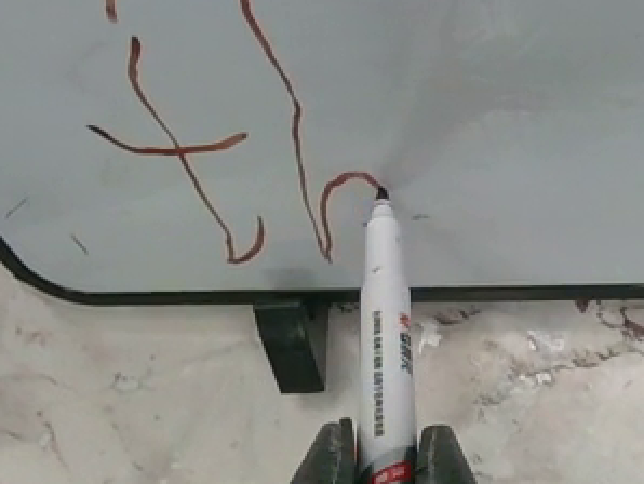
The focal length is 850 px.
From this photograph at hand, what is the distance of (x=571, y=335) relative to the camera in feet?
0.75

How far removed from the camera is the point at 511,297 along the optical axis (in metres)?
0.22

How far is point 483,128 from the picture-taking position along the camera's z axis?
17.5cm

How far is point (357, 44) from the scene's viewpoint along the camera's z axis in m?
0.17

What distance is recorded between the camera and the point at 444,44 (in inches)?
6.36

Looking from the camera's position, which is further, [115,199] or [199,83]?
[115,199]

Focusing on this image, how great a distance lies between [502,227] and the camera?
19.6 centimetres

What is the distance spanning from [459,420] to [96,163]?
115 millimetres

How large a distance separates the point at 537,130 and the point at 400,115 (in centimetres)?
2.8

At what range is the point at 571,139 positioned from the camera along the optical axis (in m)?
0.17

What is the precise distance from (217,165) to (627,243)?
96 millimetres

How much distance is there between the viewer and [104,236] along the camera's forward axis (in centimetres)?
23.0

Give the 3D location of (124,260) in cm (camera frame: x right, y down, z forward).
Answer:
(-5.2, 0.6, 23.6)

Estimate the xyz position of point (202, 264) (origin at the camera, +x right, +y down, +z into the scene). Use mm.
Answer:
(-31, 6, 231)

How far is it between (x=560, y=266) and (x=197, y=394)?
4.59 inches

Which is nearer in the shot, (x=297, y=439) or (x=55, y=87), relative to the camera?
(x=55, y=87)

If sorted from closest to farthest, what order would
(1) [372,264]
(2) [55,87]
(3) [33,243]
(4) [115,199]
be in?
1. (1) [372,264]
2. (2) [55,87]
3. (4) [115,199]
4. (3) [33,243]

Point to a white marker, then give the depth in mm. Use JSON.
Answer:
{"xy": [385, 353], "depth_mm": 151}
